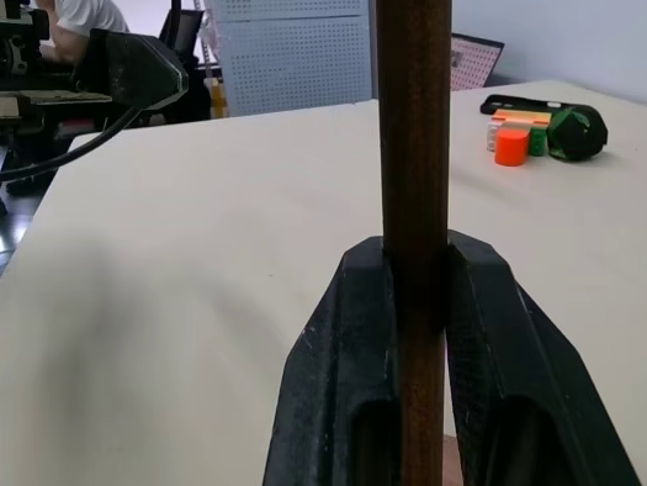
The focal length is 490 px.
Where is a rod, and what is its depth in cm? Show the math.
Location: (414, 95)
Edges: (382, 205), (447, 205)
Span in pixels = 447 − 382 = 65 px
Real span ≈ 1.1 cm
Depth = focal length × real span / span in pixels = 490 × 1.1 / 65 = 8.3 cm
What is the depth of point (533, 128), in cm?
51.9
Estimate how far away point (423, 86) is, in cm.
7.6
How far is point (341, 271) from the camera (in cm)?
8.3
